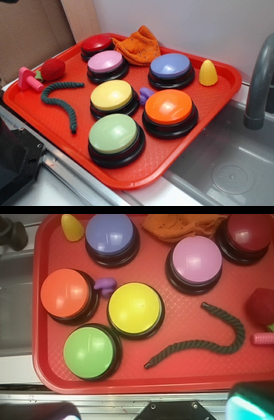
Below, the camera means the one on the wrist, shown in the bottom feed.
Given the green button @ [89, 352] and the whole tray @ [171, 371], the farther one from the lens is the whole tray.
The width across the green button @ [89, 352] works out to 0.071 m.
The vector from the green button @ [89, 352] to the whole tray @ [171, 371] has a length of 0.126 m.
